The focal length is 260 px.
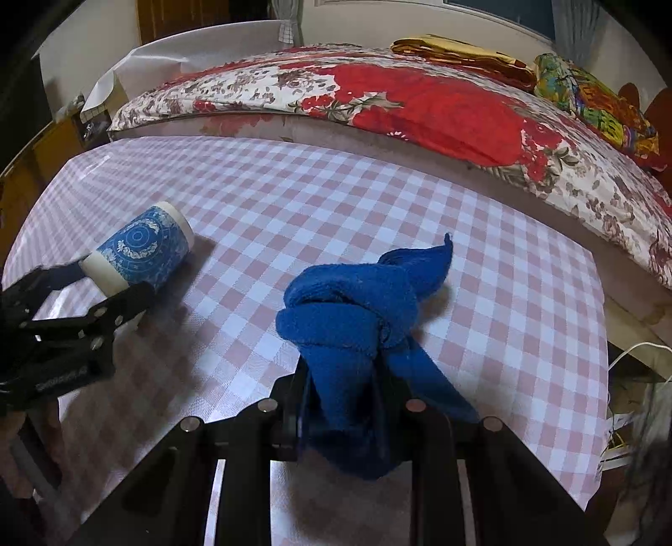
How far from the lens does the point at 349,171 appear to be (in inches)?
9.69

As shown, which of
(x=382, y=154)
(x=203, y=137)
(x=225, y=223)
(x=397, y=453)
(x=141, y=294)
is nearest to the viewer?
(x=397, y=453)

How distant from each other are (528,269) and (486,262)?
43mm

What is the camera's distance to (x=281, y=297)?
16.6 centimetres

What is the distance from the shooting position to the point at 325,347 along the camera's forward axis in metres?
0.095

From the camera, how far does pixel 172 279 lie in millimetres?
178

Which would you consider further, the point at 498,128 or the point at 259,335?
the point at 498,128

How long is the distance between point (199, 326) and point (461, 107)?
338mm

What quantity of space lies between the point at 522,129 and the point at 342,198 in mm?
231

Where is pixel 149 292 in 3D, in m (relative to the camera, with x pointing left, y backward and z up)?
(0.123, -0.136, -0.002)

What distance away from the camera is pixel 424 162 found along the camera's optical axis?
25.3cm

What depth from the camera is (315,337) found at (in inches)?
3.75

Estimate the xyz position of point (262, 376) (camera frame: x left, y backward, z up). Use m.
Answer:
(0.043, -0.137, -0.050)

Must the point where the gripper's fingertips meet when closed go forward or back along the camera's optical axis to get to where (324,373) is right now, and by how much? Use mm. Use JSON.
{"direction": "back", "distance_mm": 36}

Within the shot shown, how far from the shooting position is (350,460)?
9.8 cm

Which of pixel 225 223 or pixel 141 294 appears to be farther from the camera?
pixel 225 223

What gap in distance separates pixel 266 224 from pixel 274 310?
84 millimetres

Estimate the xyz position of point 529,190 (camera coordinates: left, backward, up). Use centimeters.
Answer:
(-20.8, -20.9, 10.8)

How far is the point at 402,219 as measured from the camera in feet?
0.670

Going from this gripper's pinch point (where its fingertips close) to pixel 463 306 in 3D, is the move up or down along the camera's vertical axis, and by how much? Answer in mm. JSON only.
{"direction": "up", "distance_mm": 25}

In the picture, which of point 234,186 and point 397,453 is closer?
point 397,453

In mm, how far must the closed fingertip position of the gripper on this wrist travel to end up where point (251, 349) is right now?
56

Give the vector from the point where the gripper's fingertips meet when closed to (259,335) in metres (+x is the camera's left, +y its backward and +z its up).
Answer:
(0.049, -0.022, 0.008)

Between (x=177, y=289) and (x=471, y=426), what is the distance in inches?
8.02

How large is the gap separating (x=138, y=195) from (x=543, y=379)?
1.536ft

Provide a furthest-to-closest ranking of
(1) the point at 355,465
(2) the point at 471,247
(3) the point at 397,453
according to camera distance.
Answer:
1. (2) the point at 471,247
2. (1) the point at 355,465
3. (3) the point at 397,453

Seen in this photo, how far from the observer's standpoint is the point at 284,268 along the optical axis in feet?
0.590
